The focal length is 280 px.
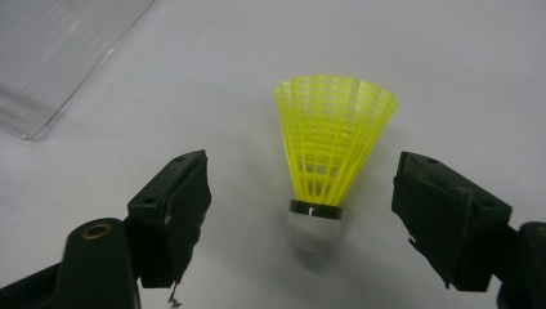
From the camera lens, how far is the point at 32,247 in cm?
16.0

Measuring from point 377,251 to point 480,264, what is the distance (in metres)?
0.08

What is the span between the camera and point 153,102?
0.20m

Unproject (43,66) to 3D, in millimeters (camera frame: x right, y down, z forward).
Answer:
(-180, -69, 219)

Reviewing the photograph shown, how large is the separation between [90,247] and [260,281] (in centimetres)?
10.4

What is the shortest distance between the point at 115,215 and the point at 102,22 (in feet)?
0.56

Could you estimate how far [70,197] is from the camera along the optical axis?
0.17 meters

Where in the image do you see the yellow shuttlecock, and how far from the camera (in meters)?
[331, 171], 0.133 meters

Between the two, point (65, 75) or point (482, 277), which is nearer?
point (482, 277)

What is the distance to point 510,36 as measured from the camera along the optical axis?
201mm

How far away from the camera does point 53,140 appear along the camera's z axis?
19.0 centimetres

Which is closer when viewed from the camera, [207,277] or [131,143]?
[207,277]

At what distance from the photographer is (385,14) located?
21.9cm

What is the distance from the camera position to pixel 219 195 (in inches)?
6.56

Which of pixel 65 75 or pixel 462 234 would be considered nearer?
pixel 462 234

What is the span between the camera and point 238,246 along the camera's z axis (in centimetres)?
15.4

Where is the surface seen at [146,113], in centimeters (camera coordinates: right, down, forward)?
(-8.8, -2.8, 19.4)

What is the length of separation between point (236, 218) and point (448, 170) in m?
0.11
